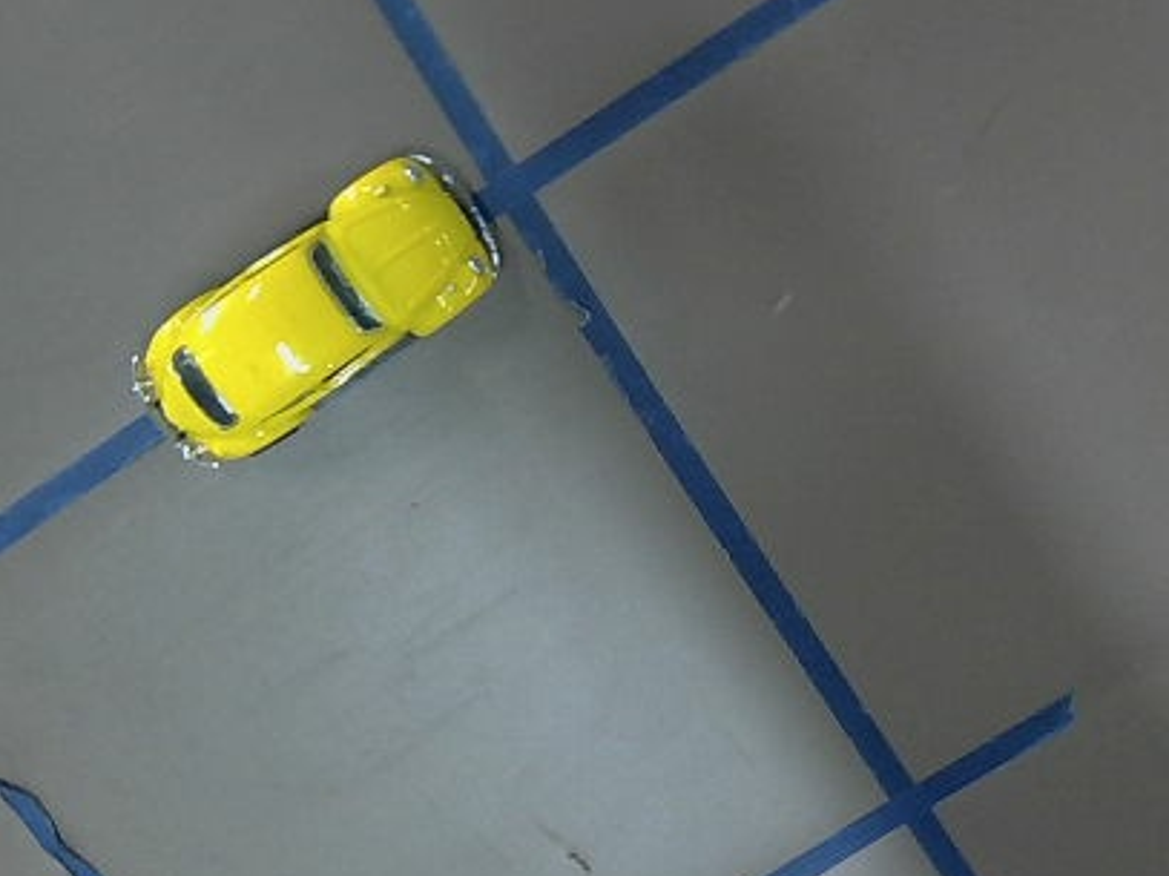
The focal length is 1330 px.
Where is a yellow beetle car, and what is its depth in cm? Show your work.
Location: (239, 366)
Endpoints: (167, 424), (472, 199)
Span in the image = √((472 − 167)² + (424 − 199)²) = 379 px
Physical span ≈ 10.6 cm
Depth = focal length × physical span / span in the image = 1330 × 10.6 / 379 = 37.2 cm
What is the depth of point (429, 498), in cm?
40.4
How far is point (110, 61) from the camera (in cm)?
37.5
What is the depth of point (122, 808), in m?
0.420
